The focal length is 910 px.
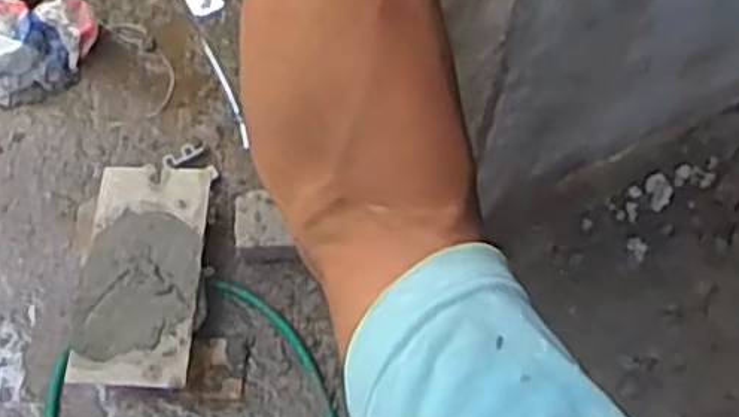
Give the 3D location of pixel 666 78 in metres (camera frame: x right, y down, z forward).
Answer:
(0.409, -0.180, 1.276)

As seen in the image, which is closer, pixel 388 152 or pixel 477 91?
pixel 388 152

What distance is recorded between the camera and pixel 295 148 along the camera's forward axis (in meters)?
0.345

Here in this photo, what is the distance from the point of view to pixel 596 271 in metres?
1.559

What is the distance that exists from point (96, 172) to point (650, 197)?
1009 millimetres

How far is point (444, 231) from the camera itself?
13.64 inches

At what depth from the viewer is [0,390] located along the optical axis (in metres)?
1.550

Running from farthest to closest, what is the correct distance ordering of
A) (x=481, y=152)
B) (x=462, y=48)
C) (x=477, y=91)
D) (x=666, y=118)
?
(x=666, y=118) → (x=481, y=152) → (x=477, y=91) → (x=462, y=48)

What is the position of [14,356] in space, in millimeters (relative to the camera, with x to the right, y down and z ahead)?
(-622, 260, 1568)

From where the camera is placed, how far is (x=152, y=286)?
59.36 inches

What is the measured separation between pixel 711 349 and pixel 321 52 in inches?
52.89

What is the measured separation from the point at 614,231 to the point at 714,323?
8.57 inches

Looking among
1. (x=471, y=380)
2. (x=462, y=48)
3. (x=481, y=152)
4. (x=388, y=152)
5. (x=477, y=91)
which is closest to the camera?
(x=471, y=380)

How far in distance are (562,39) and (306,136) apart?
0.690 meters

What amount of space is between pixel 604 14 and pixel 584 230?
2.178 feet

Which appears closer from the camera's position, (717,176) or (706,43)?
(706,43)

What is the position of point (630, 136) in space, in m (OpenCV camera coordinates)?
(0.413, -0.114, 1.460)

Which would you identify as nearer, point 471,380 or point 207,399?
point 471,380

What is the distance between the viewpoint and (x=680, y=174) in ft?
5.223

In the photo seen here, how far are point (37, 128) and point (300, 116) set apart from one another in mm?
1548

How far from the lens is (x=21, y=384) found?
1553 millimetres

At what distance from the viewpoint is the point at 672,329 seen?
152.5 centimetres

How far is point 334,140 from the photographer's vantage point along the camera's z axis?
0.338 m
